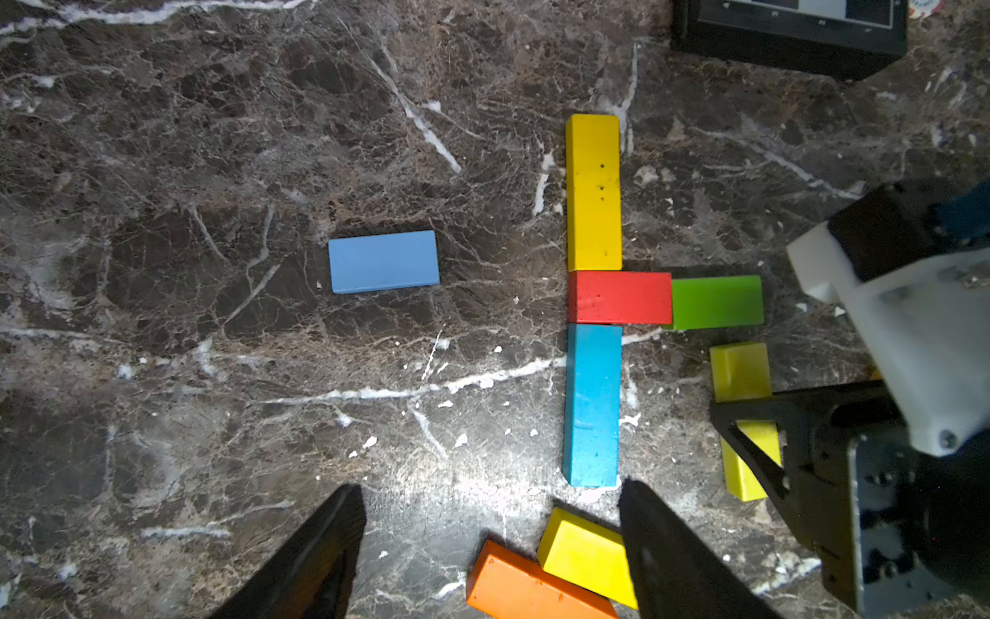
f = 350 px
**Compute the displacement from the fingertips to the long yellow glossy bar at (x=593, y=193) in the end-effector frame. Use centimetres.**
Right by 6.4 centimeters; up by 4.8 centimeters; forward by 15.3 centimeters

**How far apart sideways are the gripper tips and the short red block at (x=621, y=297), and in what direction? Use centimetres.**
Right by 8.1 centimeters

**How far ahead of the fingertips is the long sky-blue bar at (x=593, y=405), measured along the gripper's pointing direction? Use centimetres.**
9.5 centimeters

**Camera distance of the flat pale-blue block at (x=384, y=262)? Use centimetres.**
19.9 centimeters

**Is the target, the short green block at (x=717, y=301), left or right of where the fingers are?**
Right

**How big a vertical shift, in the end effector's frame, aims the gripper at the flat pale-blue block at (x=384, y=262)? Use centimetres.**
Up by 1.7 centimeters

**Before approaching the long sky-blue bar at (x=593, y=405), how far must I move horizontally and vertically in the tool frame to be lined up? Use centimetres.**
Right by 6.3 centimeters; down by 5.6 centimeters

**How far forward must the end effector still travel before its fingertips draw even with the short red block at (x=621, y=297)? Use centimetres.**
12.5 centimeters

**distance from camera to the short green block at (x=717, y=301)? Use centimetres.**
21.4 centimeters

